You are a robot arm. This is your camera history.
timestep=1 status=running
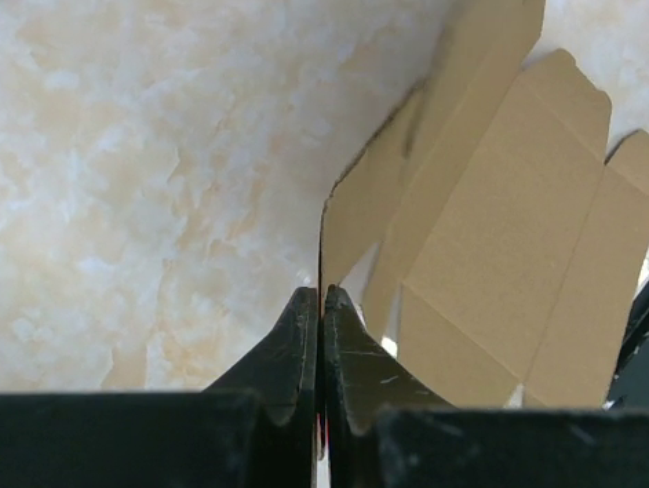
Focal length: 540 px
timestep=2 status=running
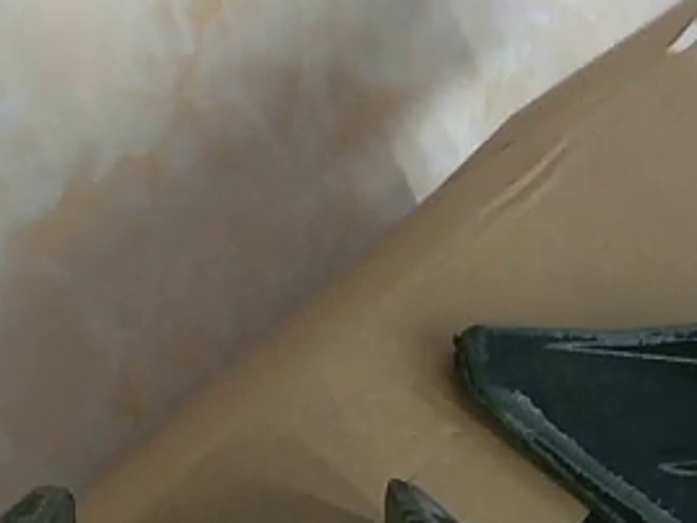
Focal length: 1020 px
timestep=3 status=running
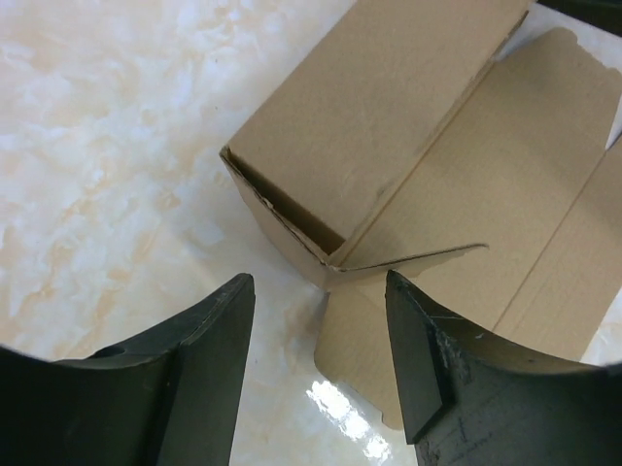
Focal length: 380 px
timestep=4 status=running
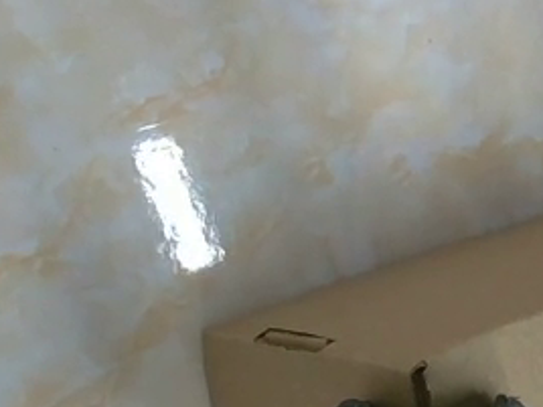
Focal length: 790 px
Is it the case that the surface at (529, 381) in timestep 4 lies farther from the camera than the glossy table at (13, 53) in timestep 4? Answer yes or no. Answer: no
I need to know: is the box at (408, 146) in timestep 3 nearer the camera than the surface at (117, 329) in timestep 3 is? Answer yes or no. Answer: yes
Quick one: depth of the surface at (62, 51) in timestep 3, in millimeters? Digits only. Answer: 206
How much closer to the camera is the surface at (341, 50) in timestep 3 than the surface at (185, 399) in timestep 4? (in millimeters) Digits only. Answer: 76
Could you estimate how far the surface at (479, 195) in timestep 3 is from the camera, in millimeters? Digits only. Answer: 224
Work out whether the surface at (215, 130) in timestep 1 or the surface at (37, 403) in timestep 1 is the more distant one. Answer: surface at (215, 130) in timestep 1
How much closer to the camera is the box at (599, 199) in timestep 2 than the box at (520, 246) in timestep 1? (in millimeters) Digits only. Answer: 150
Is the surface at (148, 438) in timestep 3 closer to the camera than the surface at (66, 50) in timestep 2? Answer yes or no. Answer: yes
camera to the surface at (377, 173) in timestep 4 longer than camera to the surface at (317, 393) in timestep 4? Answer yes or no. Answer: yes
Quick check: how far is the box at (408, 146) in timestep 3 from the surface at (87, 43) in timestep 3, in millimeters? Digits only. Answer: 197
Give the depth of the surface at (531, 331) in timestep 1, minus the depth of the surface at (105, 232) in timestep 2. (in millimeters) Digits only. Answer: 96
